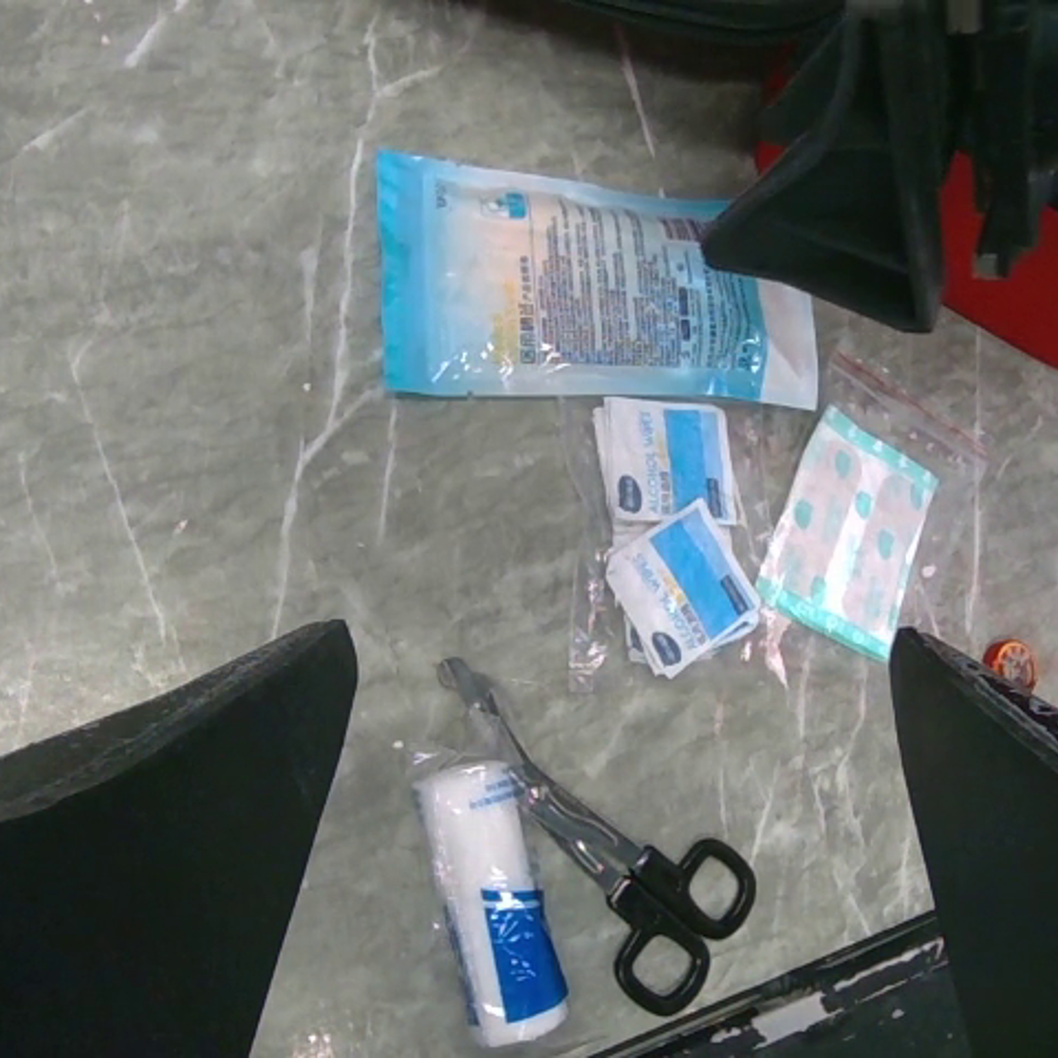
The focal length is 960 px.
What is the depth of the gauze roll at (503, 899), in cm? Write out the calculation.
Real size: about 2.9 cm
Edge pixels: (446, 914), (540, 891)
Size in pixels = sqrt((540 - 446)^2 + (914 - 891)^2) = 97 px
Depth = focal length * real size / size in pixels = 960 * 2.9 / 97 = 28.7 cm
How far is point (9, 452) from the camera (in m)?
0.29
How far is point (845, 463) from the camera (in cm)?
40.2
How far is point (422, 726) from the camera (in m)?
0.32
